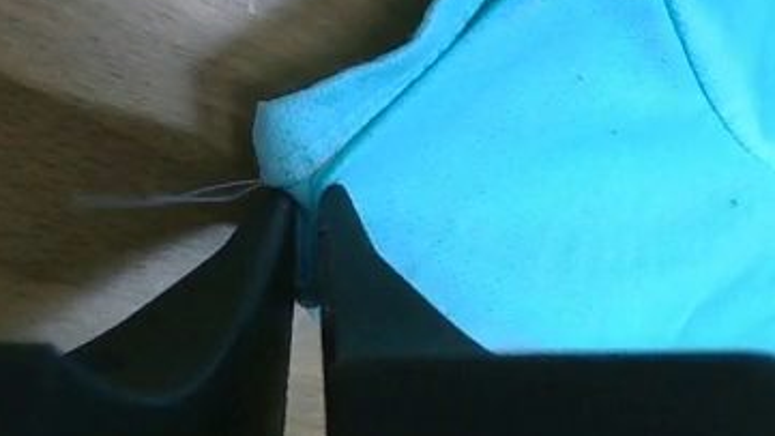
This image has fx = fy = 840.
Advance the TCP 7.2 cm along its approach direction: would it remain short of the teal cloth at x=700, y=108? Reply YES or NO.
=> NO
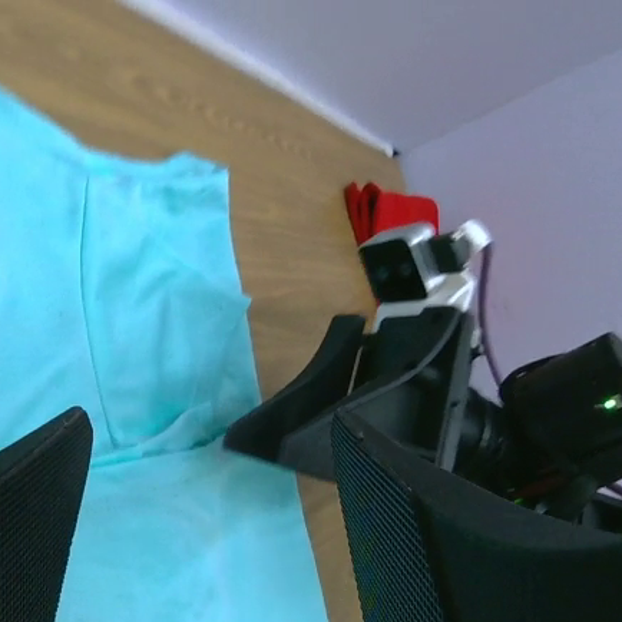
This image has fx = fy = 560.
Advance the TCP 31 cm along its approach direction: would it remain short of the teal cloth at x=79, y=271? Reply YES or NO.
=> NO
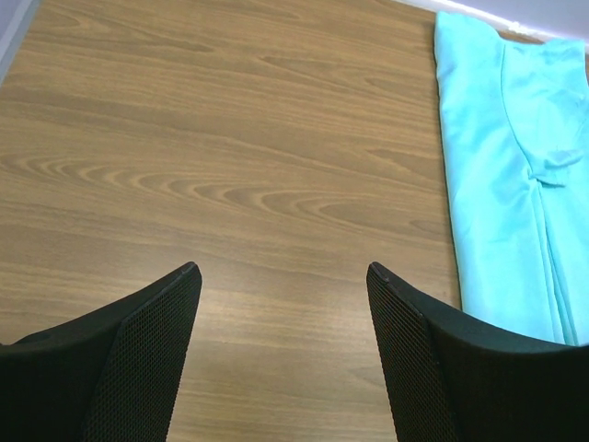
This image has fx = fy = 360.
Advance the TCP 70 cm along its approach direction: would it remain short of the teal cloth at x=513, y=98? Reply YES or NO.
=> NO
